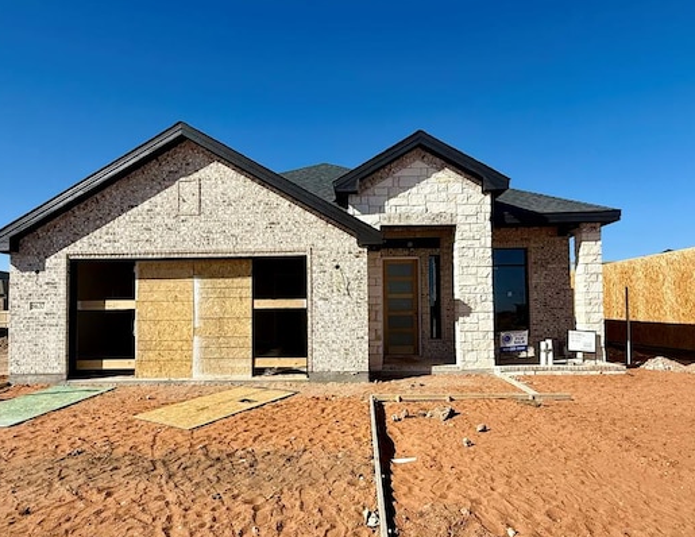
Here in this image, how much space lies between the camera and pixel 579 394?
32.5 ft

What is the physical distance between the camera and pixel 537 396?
9.33 meters

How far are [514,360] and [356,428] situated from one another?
8410mm

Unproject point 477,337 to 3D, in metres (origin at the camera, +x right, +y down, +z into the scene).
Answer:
(3.67, 1.95, 12.14)

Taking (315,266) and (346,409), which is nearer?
(346,409)

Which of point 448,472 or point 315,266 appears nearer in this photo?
point 448,472

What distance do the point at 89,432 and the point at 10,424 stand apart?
1748mm

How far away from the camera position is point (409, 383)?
10.9 metres

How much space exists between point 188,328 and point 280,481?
275 inches

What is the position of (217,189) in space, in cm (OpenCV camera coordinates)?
(-340, -208, 1113)

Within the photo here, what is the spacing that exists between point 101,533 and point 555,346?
532 inches

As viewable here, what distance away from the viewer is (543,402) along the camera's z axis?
364 inches

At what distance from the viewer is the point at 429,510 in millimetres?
4675

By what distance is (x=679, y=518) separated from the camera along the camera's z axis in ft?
15.0

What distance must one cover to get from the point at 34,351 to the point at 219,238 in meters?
5.57

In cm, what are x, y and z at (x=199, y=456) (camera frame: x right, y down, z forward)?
(-215, 271, 629)

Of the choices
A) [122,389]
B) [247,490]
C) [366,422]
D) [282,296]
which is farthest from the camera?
[282,296]

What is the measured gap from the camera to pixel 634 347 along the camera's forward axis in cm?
1839

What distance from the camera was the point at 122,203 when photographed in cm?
1118

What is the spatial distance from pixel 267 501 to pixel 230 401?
4.77m

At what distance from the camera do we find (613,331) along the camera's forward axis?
1975cm

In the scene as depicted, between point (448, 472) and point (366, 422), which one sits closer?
point (448, 472)

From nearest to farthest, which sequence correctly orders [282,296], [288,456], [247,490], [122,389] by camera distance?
1. [247,490]
2. [288,456]
3. [122,389]
4. [282,296]
